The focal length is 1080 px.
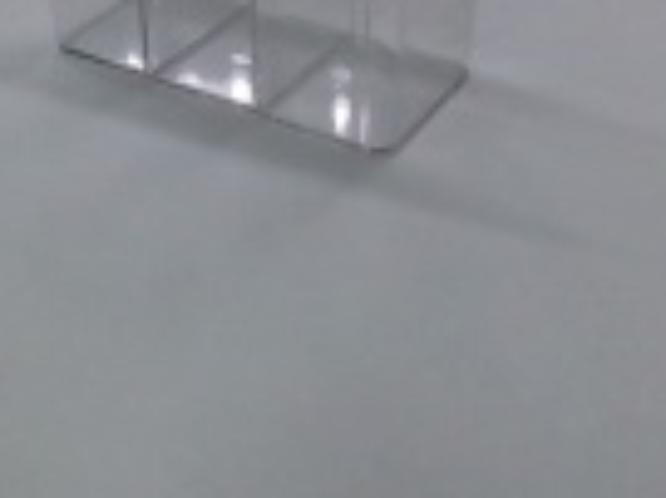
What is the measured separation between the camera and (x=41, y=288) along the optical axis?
25.8cm

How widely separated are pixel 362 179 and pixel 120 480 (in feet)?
0.37

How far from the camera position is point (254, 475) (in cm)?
21.8

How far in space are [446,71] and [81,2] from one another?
116 millimetres

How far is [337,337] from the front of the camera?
247 mm

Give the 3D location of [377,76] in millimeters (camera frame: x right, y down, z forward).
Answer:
(11, -46, 286)

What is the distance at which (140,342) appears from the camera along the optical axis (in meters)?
0.24

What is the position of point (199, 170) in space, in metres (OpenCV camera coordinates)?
(-0.037, -0.022, 0.295)

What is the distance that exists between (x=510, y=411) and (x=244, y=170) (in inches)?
4.09

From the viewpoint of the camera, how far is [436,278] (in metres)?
0.26

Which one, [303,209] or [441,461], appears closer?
[441,461]

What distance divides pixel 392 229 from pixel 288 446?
0.243ft

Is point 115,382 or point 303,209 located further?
point 303,209

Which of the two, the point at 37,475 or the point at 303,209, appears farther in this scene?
the point at 303,209

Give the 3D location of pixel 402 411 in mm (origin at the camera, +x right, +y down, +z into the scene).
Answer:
(14, 33, 231)

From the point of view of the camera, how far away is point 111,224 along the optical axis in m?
0.28

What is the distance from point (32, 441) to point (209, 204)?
0.279 feet

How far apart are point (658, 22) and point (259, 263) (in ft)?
0.58

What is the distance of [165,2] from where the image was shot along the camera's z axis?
307 millimetres

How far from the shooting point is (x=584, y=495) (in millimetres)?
216

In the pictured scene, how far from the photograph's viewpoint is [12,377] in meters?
0.23
